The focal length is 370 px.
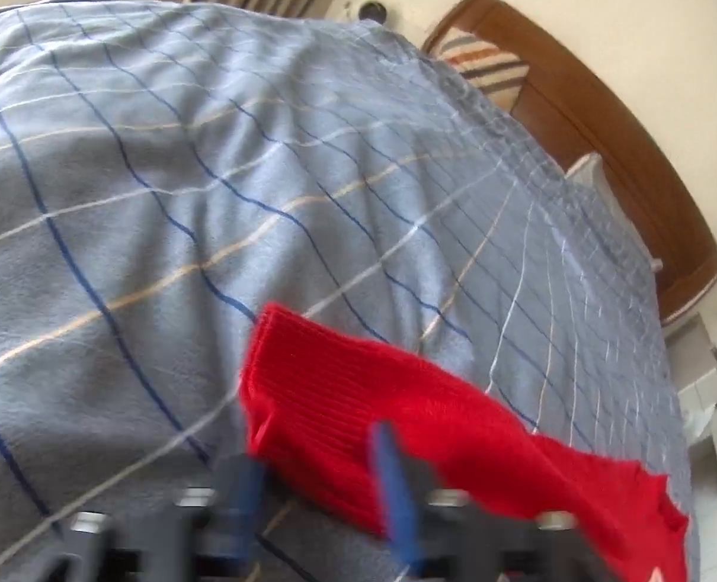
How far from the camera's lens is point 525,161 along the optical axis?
0.97 m

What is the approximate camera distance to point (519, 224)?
49.2 cm

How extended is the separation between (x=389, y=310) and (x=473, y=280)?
10.5cm

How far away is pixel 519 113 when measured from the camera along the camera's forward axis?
1.44 meters

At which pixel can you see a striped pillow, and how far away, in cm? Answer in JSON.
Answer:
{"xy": [490, 63], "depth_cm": 131.0}

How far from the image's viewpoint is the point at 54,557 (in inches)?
1.46

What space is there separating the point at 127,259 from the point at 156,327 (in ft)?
0.10

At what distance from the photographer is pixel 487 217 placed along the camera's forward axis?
0.38m

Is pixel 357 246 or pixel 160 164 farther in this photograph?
pixel 357 246

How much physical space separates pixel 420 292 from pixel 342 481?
0.13 metres

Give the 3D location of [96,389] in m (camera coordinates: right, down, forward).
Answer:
(-0.078, 0.028, 0.086)

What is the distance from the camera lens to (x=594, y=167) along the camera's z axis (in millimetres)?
1232

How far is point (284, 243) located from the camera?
0.17 meters

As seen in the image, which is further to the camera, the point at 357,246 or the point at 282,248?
the point at 357,246

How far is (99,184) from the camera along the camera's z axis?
0.13 meters

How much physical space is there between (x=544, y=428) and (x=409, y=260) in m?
0.14

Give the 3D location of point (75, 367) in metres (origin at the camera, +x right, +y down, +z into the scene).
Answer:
(-0.084, 0.021, 0.084)

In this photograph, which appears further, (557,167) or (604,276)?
(557,167)
